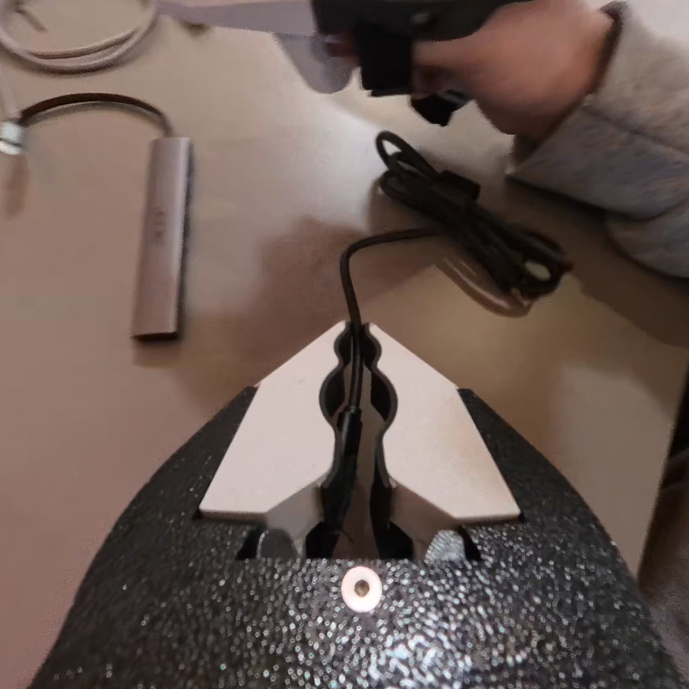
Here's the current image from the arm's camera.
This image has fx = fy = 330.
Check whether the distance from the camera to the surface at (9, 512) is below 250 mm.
yes
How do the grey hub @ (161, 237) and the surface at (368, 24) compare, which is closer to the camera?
the surface at (368, 24)
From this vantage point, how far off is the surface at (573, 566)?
53 mm
